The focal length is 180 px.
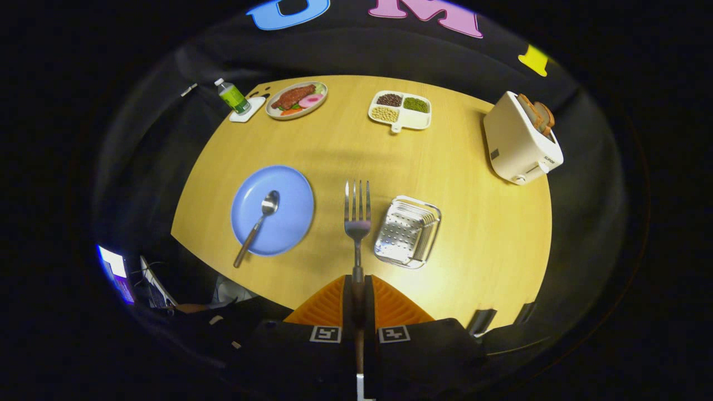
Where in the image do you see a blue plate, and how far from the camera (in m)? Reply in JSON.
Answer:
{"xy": [290, 223], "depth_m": 0.350}

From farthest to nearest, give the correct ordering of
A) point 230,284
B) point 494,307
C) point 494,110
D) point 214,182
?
point 230,284
point 214,182
point 494,110
point 494,307

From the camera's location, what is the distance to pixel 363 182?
14.41 inches

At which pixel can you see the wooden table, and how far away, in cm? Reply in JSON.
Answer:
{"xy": [479, 234], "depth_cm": 31.1}

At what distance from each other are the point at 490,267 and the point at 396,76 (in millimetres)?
762

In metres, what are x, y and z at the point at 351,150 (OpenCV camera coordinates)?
(-0.022, -0.148, 0.394)

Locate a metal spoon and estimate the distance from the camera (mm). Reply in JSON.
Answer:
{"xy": [258, 225], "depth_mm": 343}

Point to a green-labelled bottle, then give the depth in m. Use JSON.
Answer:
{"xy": [233, 96], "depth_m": 0.385}

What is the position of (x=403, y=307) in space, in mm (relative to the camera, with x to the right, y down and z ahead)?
(25, 68, 92)

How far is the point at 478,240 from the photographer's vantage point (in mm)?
307

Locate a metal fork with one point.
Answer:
(357,229)

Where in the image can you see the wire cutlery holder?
[408, 231]

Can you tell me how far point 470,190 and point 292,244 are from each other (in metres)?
0.387

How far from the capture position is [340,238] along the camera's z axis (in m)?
0.338

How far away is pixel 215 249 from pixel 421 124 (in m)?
0.650

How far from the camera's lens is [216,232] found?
37.5 centimetres

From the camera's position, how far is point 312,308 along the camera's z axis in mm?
90

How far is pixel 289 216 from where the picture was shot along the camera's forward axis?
1.162ft

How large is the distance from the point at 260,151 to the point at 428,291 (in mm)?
553

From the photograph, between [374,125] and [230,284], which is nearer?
[374,125]

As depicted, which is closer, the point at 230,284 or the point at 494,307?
the point at 494,307

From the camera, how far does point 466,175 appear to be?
34.9 cm

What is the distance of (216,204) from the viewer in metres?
0.399
